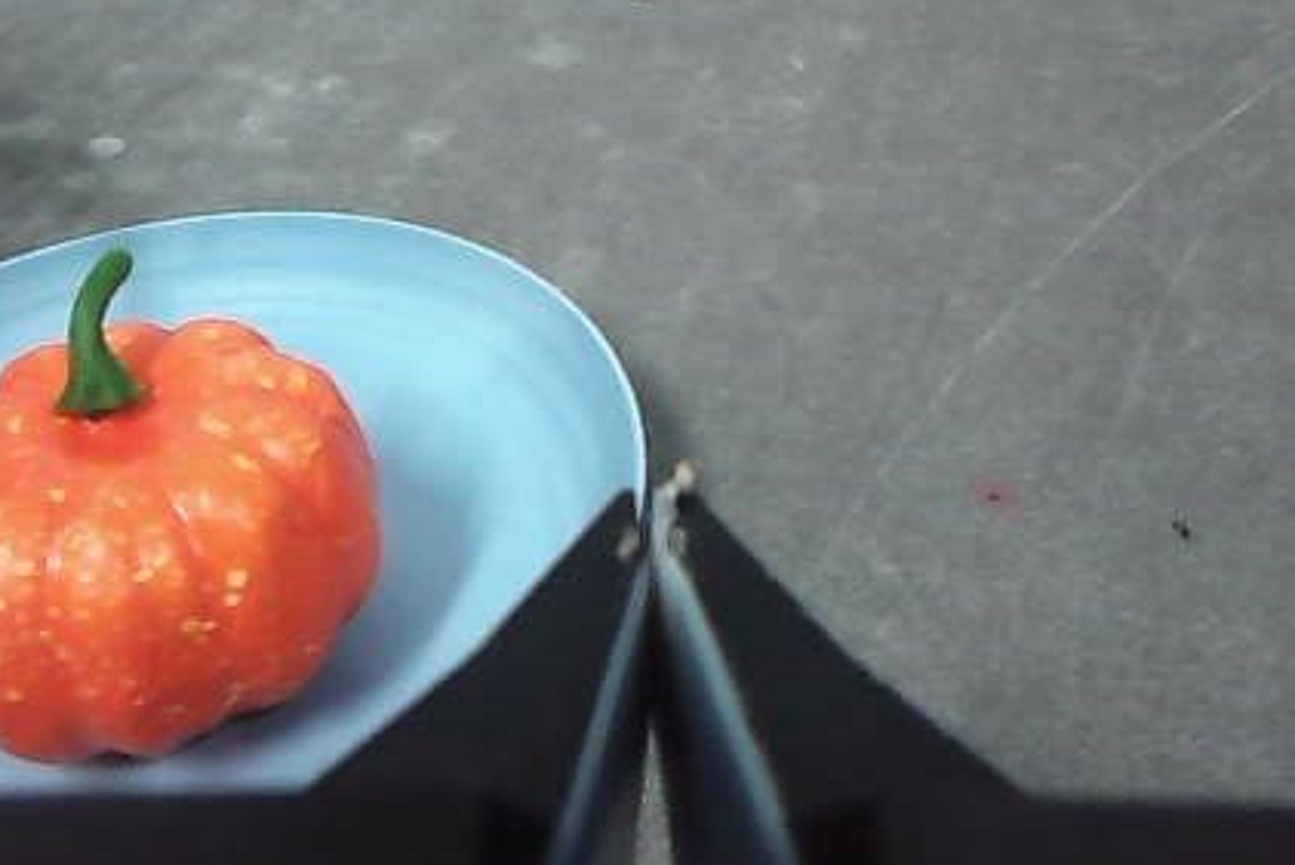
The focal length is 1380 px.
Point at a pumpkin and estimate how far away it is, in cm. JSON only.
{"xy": [133, 534], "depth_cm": 22.3}
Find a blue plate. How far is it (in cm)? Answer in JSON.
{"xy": [481, 370], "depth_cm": 32.6}
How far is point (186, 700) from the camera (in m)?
0.227
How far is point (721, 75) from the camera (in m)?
0.454
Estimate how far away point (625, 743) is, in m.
0.104
